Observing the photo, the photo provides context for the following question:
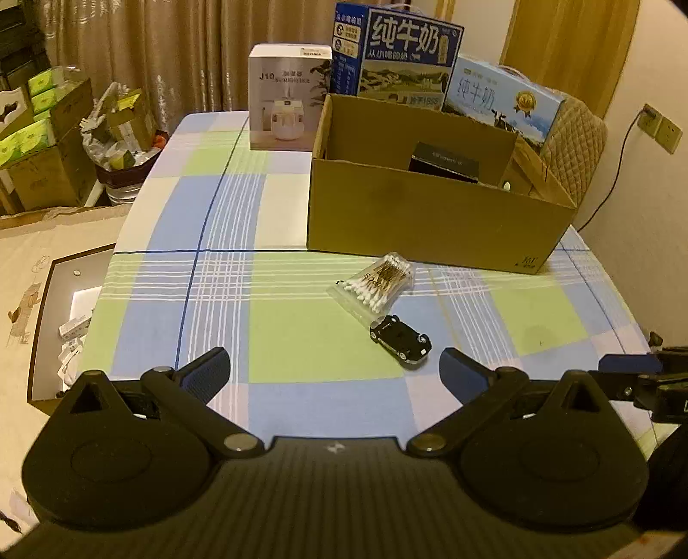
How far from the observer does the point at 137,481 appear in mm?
41

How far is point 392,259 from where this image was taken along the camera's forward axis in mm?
370

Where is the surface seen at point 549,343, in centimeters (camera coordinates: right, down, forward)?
(26.8, 9.0, 33.0)

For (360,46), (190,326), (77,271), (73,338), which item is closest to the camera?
(190,326)

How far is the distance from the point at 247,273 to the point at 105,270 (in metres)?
0.468

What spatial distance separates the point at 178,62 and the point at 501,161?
1.479m

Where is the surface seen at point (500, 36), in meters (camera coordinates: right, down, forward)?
(0.427, -0.609, 0.579)

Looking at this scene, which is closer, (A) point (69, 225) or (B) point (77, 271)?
(B) point (77, 271)

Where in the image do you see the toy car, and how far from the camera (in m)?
(399,341), 0.298 m

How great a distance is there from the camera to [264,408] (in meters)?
0.259

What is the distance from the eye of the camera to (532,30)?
523 mm

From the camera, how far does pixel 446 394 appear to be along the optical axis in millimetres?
284

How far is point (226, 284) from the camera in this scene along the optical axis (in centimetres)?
34.6

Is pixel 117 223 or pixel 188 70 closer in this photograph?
pixel 117 223

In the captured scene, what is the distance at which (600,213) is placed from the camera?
810 millimetres

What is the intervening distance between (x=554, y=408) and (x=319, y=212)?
0.310 metres

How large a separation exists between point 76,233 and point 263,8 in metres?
1.187

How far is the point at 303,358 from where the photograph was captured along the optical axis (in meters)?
0.298
